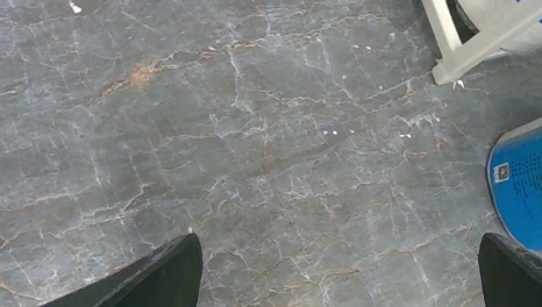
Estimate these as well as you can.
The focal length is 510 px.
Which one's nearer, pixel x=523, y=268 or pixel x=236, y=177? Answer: pixel x=523, y=268
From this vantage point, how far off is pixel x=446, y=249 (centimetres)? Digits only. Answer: 35.9
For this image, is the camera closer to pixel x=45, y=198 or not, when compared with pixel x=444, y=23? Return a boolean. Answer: true
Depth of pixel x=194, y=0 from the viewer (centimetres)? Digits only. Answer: 36.4
